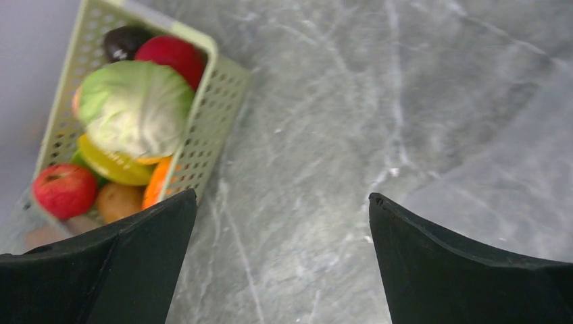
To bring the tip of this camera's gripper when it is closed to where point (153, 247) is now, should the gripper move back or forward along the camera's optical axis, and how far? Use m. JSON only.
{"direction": "back", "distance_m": 0.045}

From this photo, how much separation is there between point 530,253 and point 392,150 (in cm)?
14.3

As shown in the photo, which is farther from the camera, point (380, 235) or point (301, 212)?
point (301, 212)

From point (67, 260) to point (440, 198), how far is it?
11.12 inches

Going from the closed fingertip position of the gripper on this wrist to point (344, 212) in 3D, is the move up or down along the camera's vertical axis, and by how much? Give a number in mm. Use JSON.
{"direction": "down", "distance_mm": 36}

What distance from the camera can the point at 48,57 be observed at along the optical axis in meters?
0.392

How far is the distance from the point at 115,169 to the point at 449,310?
1.277ft

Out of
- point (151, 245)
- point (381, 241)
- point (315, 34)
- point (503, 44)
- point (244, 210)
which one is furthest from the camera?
point (244, 210)

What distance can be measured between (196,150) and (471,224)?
28.1 cm

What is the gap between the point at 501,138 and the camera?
0.254 m

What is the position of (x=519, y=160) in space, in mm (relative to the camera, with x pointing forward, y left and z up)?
(249, -196, 0)

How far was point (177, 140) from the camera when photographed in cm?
27.6

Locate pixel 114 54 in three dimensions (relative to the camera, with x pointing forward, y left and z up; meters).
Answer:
(0.354, 0.216, 0.130)

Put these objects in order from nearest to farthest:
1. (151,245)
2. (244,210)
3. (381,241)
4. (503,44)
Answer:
(151,245) < (381,241) < (503,44) < (244,210)

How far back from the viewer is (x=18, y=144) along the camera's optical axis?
0.470 metres

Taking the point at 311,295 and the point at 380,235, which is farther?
the point at 311,295

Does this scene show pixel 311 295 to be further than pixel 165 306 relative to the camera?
Yes

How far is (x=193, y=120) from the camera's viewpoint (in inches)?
11.15

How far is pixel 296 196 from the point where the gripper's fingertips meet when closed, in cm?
18.3

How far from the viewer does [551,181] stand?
9.48 inches

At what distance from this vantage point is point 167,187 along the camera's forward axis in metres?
0.298

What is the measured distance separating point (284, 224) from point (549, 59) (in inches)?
11.38

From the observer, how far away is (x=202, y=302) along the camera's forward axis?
38.9 centimetres

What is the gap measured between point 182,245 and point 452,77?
0.265 meters

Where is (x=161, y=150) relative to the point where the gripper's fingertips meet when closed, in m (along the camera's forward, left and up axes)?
(0.123, 0.116, 0.028)

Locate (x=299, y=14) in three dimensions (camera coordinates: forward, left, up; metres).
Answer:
(0.323, -0.009, 0.162)

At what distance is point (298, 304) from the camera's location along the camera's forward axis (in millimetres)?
334
